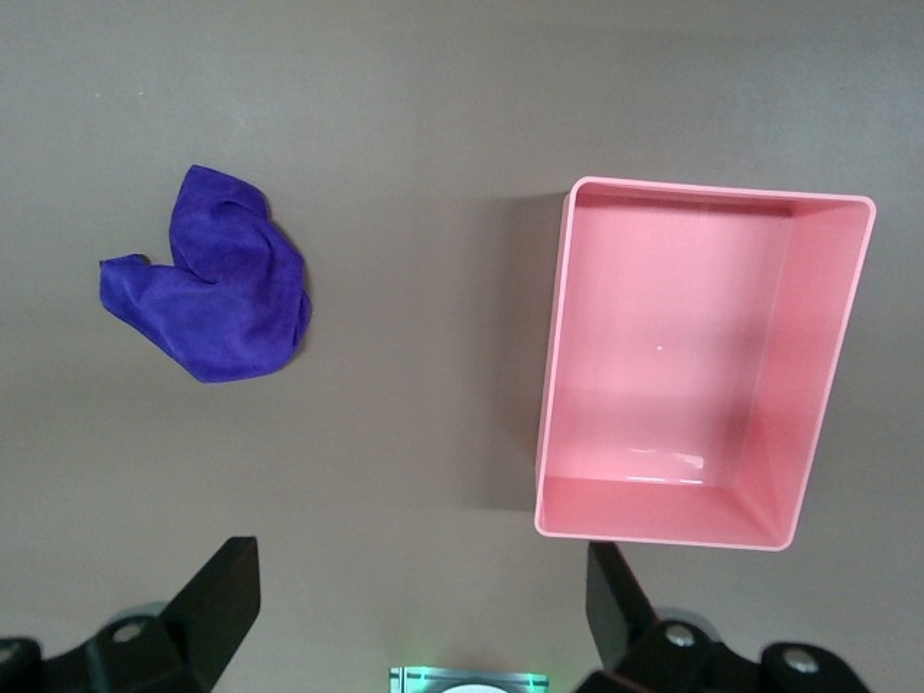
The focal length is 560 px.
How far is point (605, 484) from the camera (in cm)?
60.4
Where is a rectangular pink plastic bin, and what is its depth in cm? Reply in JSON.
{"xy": [703, 299], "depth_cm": 55.5}
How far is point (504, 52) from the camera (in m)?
0.501
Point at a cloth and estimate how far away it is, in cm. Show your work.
Location: (225, 311)
Opposite edges: (169, 237), (293, 354)
Size in pixels = sqrt((293 - 169)^2 + (354 - 237)^2) = 170 px
Real size: about 16.0 cm
Depth = focal length * real size / size in pixels = 560 * 16.0 / 170 = 52.7 cm
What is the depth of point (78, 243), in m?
0.557
